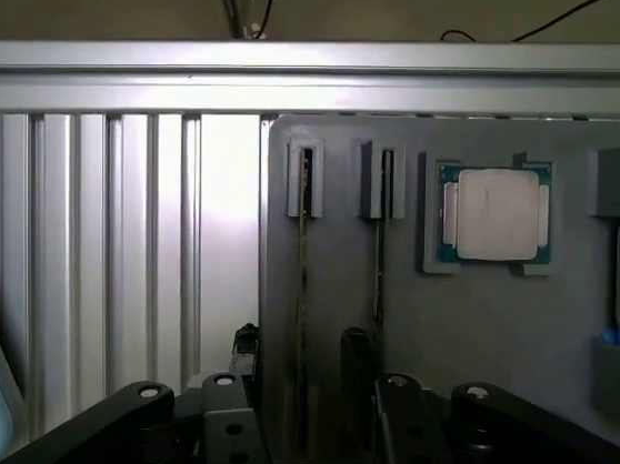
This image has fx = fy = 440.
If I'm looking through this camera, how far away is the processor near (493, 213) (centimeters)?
roughly 19.8 centimeters
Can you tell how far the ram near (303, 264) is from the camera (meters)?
roughly 0.213 meters
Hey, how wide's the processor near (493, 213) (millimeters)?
roughly 51 millimeters
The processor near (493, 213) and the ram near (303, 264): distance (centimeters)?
roughly 9.0 centimeters
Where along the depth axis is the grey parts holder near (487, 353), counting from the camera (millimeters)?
roughly 213 millimeters
